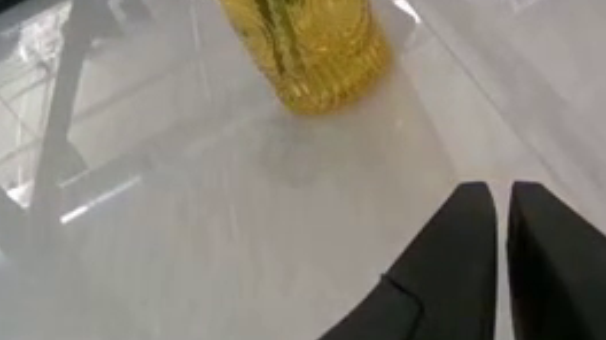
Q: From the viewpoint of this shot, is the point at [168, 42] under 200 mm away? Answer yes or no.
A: no
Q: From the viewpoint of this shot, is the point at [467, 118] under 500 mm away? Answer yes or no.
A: yes
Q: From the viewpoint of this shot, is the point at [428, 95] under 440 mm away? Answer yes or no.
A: yes
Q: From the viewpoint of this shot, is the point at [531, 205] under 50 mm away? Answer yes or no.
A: no
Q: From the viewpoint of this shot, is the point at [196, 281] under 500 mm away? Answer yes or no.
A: yes
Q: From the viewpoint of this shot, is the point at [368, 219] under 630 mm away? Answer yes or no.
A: yes
